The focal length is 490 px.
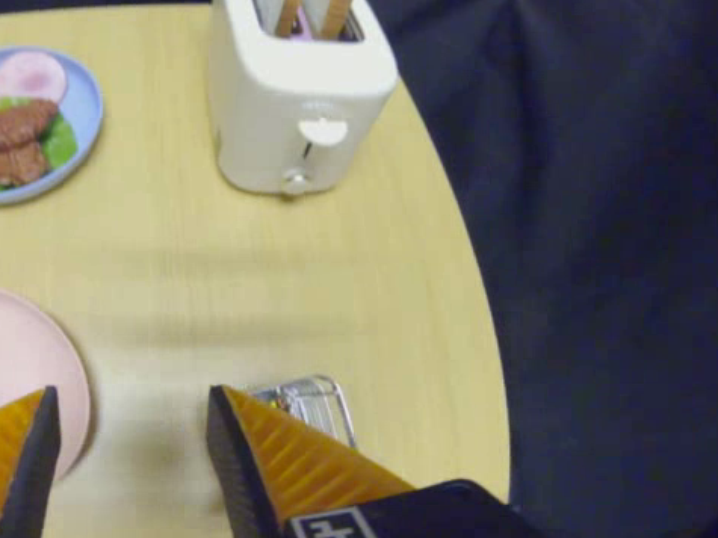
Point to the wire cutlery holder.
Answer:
(310, 407)

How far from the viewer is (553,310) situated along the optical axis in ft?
2.983

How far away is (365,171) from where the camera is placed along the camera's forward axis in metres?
0.507

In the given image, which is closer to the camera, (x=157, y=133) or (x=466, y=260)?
(x=157, y=133)

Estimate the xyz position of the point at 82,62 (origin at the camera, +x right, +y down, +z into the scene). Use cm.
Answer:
(-28.6, -25.7, 41.8)

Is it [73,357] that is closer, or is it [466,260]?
[73,357]

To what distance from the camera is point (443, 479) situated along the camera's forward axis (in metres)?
0.405

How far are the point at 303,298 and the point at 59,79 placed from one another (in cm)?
34.7

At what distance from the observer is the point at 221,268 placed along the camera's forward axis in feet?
1.338

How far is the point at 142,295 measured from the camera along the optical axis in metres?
0.371

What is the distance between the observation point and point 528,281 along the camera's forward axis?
0.957 meters

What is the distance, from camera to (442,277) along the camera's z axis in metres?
0.491

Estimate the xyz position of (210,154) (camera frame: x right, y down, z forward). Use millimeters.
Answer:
(-141, -127, 444)

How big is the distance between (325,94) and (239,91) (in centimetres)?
6.5

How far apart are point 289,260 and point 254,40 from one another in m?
0.219

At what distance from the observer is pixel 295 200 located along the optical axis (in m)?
0.463

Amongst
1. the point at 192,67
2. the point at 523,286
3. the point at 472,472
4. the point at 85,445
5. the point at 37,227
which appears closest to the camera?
the point at 85,445

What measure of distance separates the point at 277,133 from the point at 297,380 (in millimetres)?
224
